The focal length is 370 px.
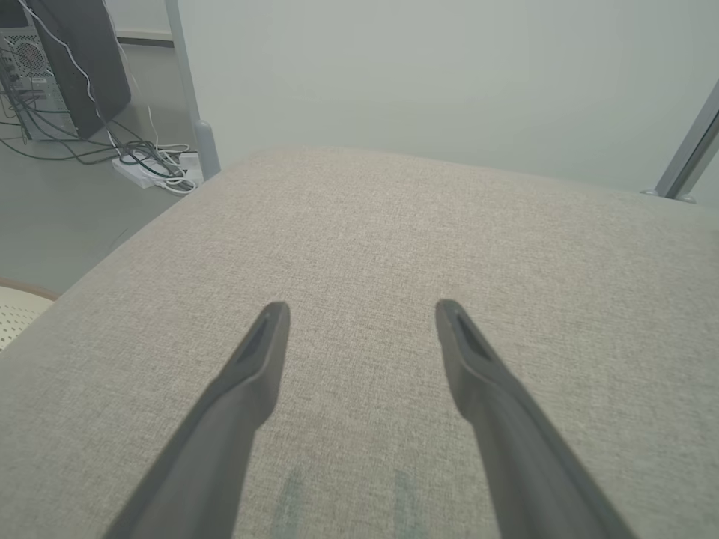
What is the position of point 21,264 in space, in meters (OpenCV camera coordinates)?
(-0.807, -0.012, 0.861)

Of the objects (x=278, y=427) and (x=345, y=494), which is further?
(x=278, y=427)

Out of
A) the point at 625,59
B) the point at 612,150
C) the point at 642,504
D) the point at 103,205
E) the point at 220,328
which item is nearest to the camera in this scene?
the point at 642,504

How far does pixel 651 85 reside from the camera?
59.4 cm

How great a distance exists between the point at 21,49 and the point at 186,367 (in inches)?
62.84

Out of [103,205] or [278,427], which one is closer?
[278,427]

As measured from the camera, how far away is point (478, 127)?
71.0 cm

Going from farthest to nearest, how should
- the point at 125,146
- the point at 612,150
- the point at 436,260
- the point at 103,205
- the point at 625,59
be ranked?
the point at 125,146 → the point at 103,205 → the point at 612,150 → the point at 625,59 → the point at 436,260

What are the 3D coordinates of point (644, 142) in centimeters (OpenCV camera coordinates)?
(51.8, -23.2, 64.8)

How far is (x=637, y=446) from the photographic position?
163 millimetres

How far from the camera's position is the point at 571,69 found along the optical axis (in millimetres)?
614

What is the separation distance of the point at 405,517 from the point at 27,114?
182.3cm

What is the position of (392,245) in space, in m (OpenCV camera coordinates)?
(0.025, -0.018, 0.278)

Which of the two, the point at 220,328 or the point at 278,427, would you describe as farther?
the point at 220,328

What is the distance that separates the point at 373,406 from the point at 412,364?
3.3 centimetres

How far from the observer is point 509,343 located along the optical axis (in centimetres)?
20.6

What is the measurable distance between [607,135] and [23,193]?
1537 millimetres

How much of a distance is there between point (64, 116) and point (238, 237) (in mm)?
1489

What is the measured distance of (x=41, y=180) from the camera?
1164mm

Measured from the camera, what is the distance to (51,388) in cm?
19.3

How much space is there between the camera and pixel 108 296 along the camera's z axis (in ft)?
0.809

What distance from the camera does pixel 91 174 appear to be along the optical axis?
1.199m
